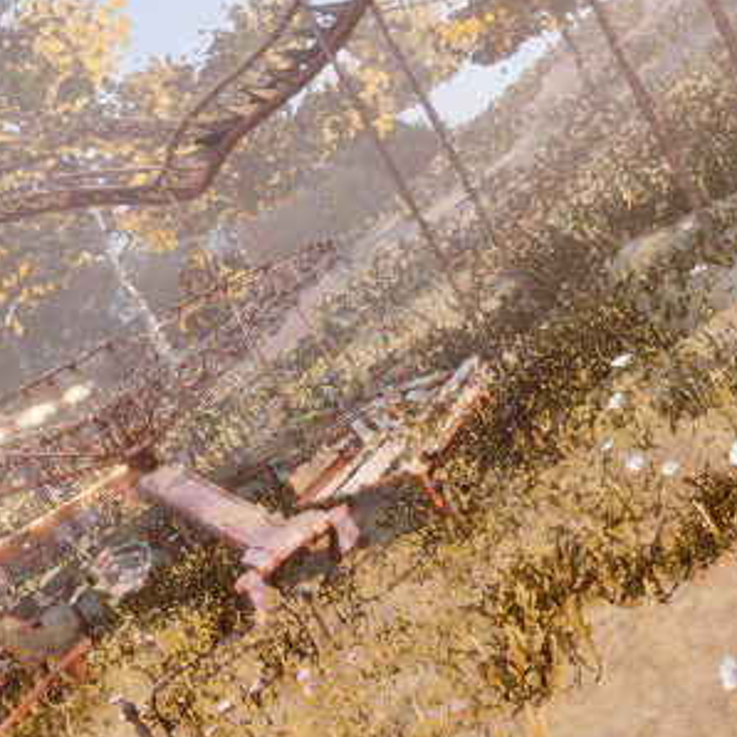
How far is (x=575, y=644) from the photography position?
5735mm

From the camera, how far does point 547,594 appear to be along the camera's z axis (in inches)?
254

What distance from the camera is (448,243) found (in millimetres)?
42489

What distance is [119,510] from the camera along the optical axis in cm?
2917

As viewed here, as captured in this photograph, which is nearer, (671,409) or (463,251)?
(671,409)

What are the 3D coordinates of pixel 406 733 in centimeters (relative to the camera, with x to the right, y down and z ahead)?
(30, 280, 608)

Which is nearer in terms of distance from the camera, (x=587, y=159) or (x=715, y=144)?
(x=715, y=144)

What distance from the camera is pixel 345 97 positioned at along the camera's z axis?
5614 cm

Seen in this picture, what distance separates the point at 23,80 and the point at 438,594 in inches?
2459

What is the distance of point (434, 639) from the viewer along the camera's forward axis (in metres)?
7.17

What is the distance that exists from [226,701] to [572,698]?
12.1 ft

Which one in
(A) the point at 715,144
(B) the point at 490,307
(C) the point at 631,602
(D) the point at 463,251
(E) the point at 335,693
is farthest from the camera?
(D) the point at 463,251

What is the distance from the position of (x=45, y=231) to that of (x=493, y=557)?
6303 cm

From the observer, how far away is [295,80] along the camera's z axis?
826 inches

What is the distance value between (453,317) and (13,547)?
1922 centimetres

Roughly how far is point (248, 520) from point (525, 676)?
21.5 ft

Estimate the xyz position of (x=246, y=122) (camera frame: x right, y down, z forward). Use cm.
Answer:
(-343, -692, 2230)

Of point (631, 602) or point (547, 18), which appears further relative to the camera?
point (547, 18)

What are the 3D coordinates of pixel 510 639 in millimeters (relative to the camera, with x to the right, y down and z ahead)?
(1030, 1953, 5697)

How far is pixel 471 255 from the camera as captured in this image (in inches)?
1300

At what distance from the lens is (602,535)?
698cm

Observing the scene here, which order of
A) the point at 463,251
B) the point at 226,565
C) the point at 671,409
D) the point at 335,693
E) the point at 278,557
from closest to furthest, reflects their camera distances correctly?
1. the point at 335,693
2. the point at 671,409
3. the point at 278,557
4. the point at 226,565
5. the point at 463,251

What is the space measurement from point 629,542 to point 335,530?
4574 millimetres
